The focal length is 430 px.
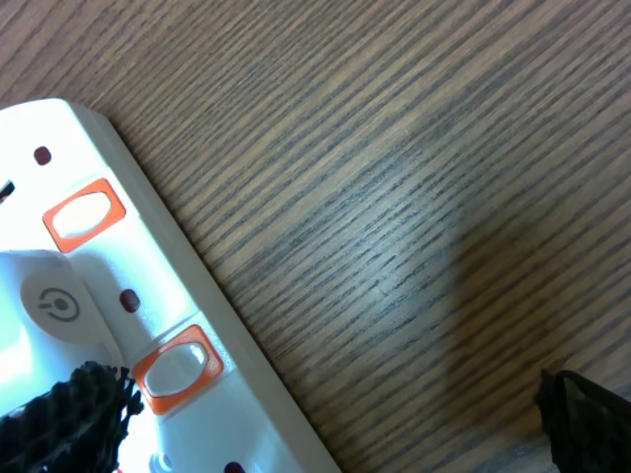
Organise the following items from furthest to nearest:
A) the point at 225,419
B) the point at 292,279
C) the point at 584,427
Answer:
the point at 292,279
the point at 225,419
the point at 584,427

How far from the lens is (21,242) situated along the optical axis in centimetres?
13.4

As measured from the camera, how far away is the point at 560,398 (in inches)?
3.43

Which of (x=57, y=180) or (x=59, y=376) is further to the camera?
(x=57, y=180)

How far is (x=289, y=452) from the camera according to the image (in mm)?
111

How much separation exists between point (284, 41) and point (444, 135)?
0.202ft

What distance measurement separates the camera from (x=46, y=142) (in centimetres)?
13.6

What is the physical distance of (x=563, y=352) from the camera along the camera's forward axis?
10.9 centimetres

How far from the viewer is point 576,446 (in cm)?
8.1

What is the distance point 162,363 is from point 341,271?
0.056 metres

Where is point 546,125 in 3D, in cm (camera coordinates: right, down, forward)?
(6.4, -3.1, 11.4)

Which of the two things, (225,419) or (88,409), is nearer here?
(88,409)

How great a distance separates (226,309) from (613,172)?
0.116m

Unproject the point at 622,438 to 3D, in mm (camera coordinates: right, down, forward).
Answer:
(52, 34, 68)

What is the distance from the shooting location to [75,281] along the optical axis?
11.1 cm

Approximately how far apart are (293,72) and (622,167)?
0.100m

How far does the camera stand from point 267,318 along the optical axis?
136 millimetres
